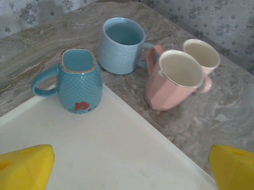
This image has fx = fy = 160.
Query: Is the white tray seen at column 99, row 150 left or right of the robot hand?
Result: Left
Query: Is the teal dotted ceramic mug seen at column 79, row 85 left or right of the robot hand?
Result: Left
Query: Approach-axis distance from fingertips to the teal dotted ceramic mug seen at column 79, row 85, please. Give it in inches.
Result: 5.8 inches
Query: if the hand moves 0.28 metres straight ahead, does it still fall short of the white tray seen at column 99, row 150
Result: No
